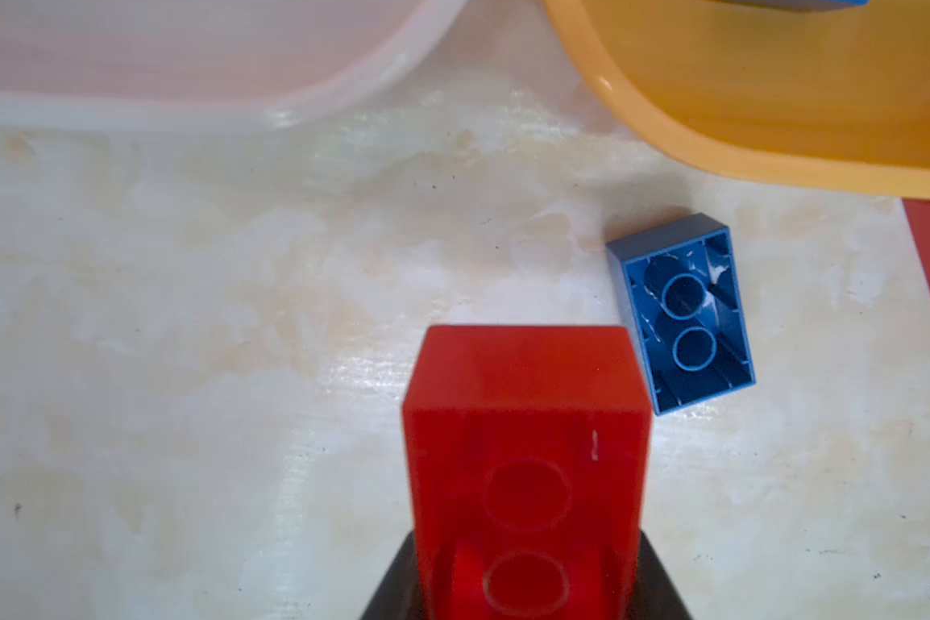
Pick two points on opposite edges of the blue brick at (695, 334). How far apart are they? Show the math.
Real size ≈ 5.1 cm
Edge pixels: (660, 227), (716, 396)
Apparent size = √((716 − 660)² + (396 − 227)²) = 178 px
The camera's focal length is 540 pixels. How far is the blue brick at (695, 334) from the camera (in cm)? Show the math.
Depth = focal length × real size ÷ apparent size = 540 × 5.1 ÷ 178 = 15.5 cm
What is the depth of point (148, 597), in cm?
18.8
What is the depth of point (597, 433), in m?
0.067
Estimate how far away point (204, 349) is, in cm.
16.9
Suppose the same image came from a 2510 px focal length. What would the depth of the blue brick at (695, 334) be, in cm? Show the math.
Depth = focal length × real size ÷ apparent size = 2510 × 5.1 ÷ 178 = 71.9 cm
